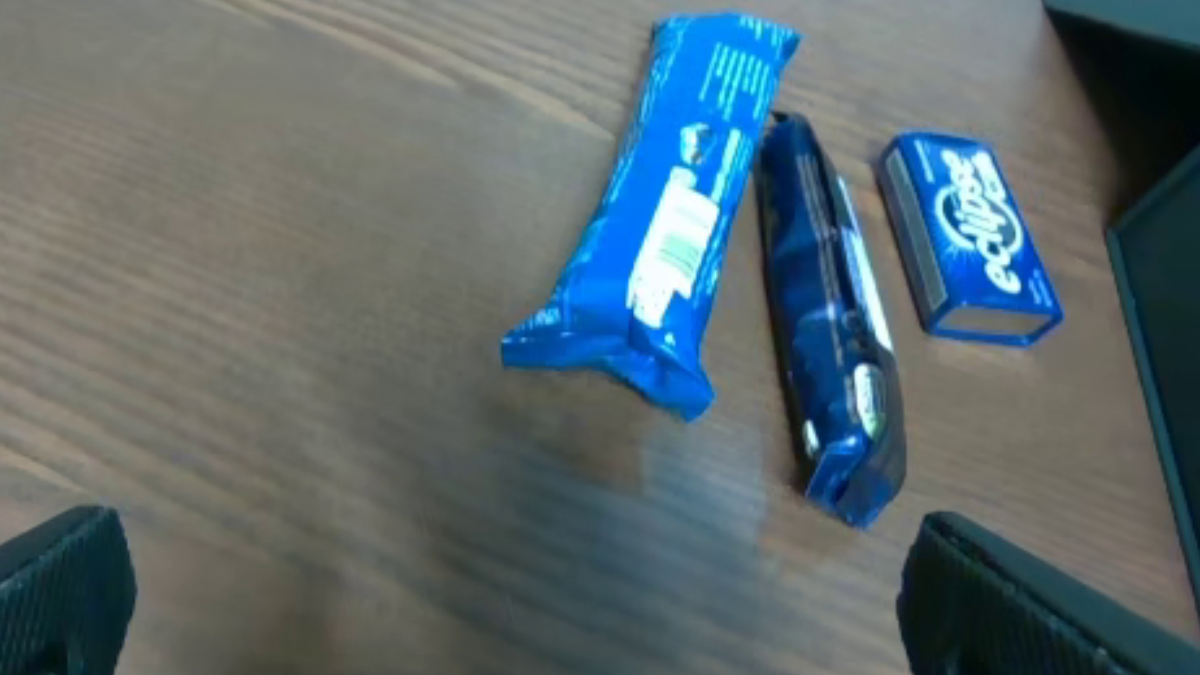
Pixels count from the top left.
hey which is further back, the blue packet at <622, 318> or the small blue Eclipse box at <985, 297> The small blue Eclipse box.
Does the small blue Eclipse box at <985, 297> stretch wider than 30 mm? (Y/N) Y.
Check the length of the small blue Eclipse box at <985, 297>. 8 cm.
